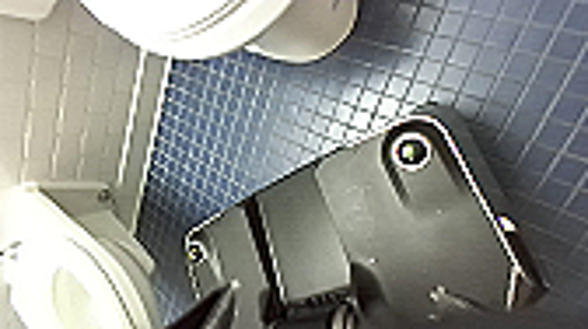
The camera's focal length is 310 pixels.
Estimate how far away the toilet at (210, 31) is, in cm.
69.2
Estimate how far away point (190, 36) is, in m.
0.48
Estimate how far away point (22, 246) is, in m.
0.89
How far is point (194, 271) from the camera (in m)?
0.76
